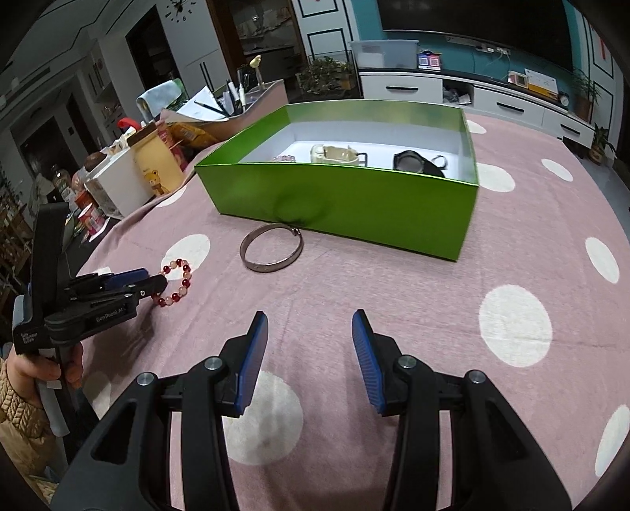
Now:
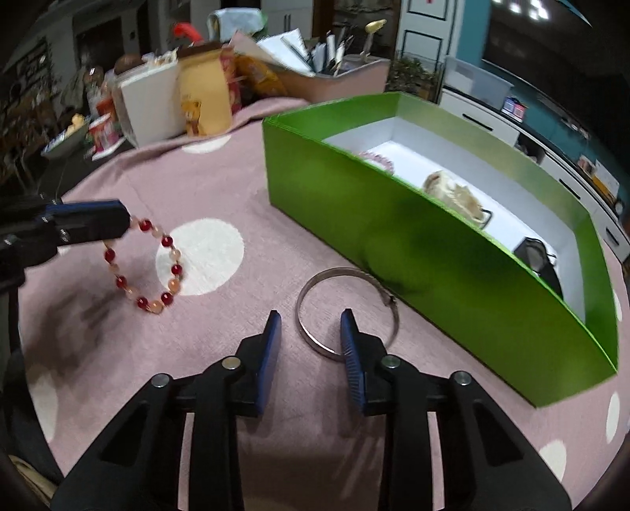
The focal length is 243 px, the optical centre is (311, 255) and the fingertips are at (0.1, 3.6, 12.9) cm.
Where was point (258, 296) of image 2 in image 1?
[221, 260]
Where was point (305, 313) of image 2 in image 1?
[247, 257]
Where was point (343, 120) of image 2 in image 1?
[252, 142]
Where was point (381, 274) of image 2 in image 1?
[289, 220]
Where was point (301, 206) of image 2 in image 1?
[237, 207]
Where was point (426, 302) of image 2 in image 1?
[323, 224]
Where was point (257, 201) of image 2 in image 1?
[212, 216]
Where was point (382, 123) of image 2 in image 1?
[282, 131]
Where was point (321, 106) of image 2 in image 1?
[231, 139]
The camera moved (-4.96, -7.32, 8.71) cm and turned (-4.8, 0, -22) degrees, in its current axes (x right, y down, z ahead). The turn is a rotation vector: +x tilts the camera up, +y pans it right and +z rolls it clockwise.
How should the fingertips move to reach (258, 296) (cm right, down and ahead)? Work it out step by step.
Same point in image 1: (221, 260)
Lens distortion: small
With the camera's turn undone = (221, 260) rotated by (4.8, 0, 22) degrees = (229, 206)
Parallax in y = 206 - 296 = -90 px
Pixels from centre = 206 - 255 = -49 px
Depth = (focal length * move down - pixels from centre * move ahead) / parallax = (243 * (-7.32) - (-49) * 8.71) / (-90) = (-1778.76 - (-426.79)) / (-90) = -1351.97 / (-90) = 15.0 cm
Right of the camera = (x - centre x) * depth / focal length = (258 - 311) * 15.0 / 243 = -3.3 cm
Down from the camera = (y - centre y) * depth / focal length = (296 - 255) * 15.0 / 243 = 2.5 cm
Offset = (right, down, depth) - fingertips = (-3.3, 2.5, 15.0) - (0.1, 3.6, 12.9) = (-3.4, -1.1, 2.1) cm
If I closed now, would that point be between the fingertips? no
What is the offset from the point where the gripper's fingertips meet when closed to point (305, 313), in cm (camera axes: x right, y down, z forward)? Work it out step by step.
Same point in image 1: (247, 257)
Lens distortion: small
With the camera's turn undone = (247, 257) rotated by (4.8, 0, 22) degrees = (254, 213)
Parallax in y = 213 - 313 = -100 px
Pixels from centre = 213 - 255 = -42 px
Depth = (focal length * move down - pixels from centre * move ahead) / parallax = (243 * (-7.32) - (-42) * 8.71) / (-100) = (-1778.76 - (-365.82)) / (-100) = -1412.94 / (-100) = 14.1 cm
Right of the camera = (x - centre x) * depth / focal length = (305 - 311) * 14.1 / 243 = -0.3 cm
Down from the camera = (y - centre y) * depth / focal length = (313 - 255) * 14.1 / 243 = 3.4 cm
Offset = (right, down, depth) - fingertips = (-0.3, 3.4, 14.1) - (0.1, 3.6, 12.9) = (-0.4, -0.2, 1.2) cm
If I closed now, would that point be between the fingertips? maybe
